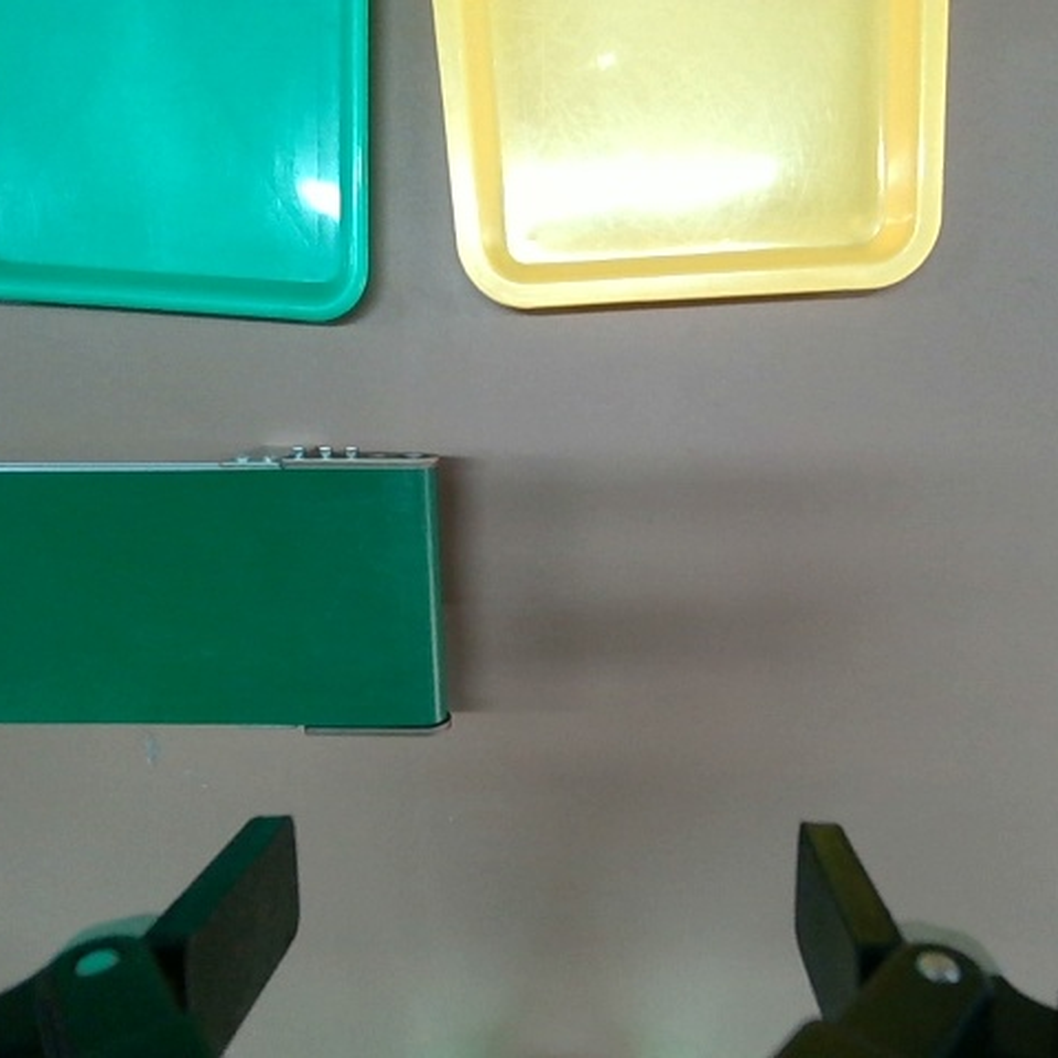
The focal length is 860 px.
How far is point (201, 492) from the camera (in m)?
0.454
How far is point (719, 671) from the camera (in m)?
0.552
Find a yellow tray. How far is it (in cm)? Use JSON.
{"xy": [653, 148], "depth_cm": 47.7}
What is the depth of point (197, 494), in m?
0.454
